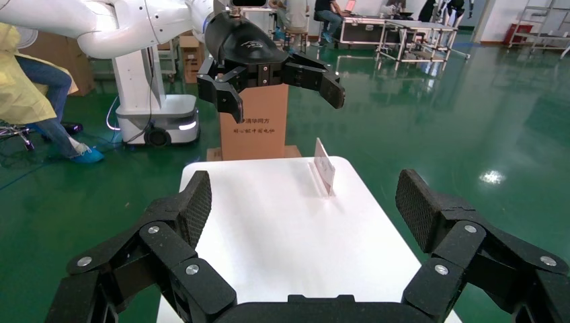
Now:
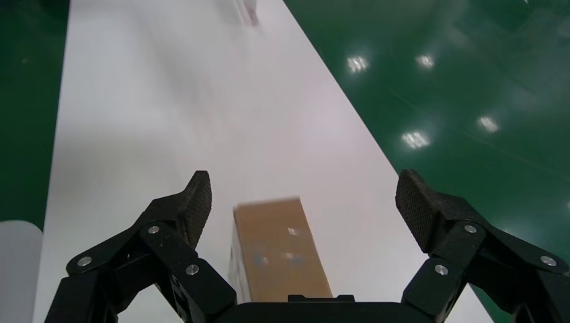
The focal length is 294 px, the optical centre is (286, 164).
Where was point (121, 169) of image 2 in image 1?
out of view
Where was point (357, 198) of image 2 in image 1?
out of view
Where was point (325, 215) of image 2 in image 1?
out of view
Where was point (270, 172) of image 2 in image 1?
out of view
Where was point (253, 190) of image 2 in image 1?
out of view
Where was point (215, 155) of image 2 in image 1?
out of view
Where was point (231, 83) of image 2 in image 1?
[313, 262]
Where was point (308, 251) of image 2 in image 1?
out of view
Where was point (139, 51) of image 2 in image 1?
[231, 226]
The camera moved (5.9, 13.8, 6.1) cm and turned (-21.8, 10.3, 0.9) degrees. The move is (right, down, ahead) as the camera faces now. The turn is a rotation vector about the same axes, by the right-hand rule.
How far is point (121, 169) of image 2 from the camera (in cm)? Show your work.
Same point in image 1: out of view, so can't triangulate
Depth by eye ≈ 49.6 cm
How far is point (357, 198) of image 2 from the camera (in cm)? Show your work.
Same point in image 1: out of view, so can't triangulate
Depth by eye ≈ 51.8 cm
